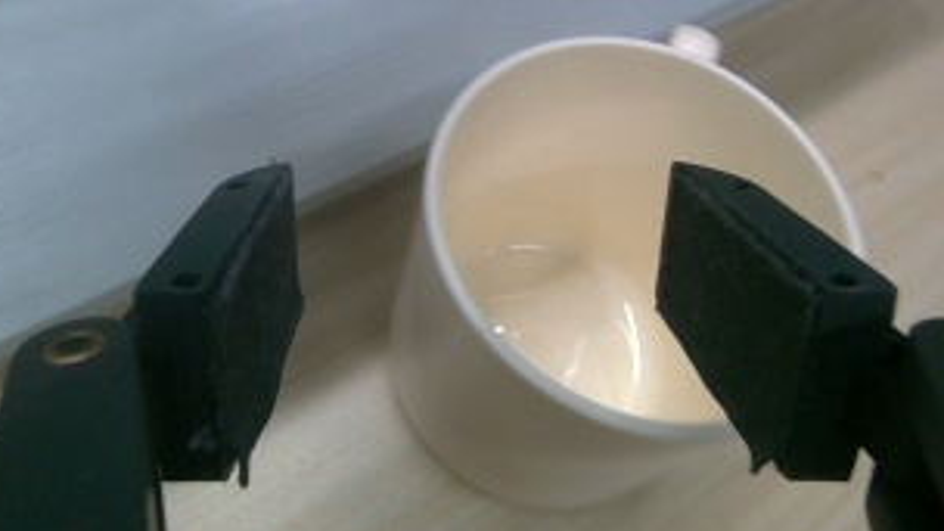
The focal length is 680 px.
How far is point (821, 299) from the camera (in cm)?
7.0
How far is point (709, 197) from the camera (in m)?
0.092
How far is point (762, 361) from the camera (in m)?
0.079
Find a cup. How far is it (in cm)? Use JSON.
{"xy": [557, 402], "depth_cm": 10.5}
